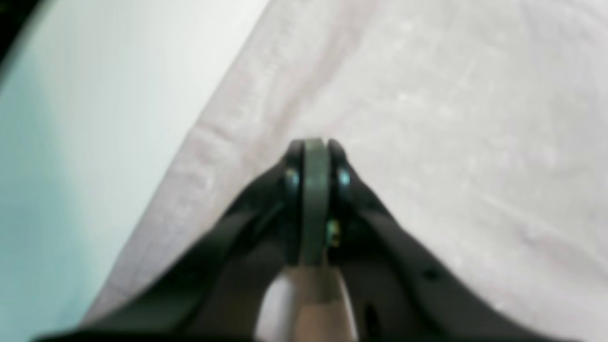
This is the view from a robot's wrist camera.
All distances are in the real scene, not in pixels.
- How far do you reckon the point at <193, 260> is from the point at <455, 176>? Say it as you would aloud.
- Nine centimetres.
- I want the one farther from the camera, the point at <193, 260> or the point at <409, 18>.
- The point at <409, 18>.
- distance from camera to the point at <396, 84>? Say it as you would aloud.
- Twelve centimetres.
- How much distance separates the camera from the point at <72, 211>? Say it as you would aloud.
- Twelve centimetres.
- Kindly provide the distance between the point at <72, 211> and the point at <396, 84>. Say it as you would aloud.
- Fourteen centimetres.
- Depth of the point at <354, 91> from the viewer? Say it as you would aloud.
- Twelve centimetres.
